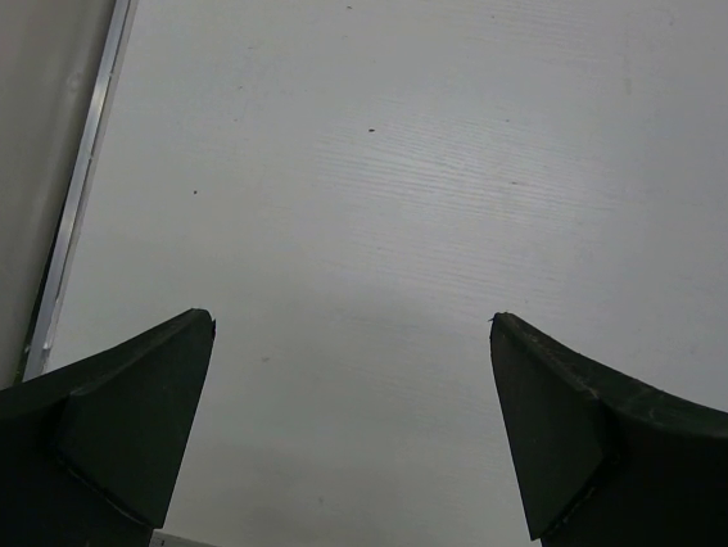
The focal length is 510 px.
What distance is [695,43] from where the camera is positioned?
36.4cm

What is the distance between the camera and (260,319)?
1.183ft

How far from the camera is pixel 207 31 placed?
373mm

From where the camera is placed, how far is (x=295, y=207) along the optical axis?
0.364 meters

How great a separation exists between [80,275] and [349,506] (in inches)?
10.03

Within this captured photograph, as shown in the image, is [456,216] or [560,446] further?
[456,216]

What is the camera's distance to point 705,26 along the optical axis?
364 mm

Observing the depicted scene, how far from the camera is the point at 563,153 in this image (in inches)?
14.22

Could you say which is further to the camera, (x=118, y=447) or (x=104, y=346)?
(x=104, y=346)

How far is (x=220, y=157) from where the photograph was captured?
36.8cm

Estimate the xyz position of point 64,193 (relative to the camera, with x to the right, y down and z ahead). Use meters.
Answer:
(-0.232, -0.062, 0.389)

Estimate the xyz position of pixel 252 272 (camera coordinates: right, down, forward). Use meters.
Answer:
(-0.080, -0.001, 0.363)

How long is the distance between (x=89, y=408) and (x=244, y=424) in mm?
284

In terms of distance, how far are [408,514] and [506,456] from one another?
3.10 inches

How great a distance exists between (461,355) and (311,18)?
27.0 centimetres

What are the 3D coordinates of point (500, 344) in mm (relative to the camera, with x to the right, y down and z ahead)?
(37, 19, 138)

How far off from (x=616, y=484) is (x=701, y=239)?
35.3 cm

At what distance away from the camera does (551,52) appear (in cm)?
36.5

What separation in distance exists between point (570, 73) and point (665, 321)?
0.627ft

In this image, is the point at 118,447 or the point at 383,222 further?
the point at 383,222

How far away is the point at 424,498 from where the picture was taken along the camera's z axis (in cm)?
35.1
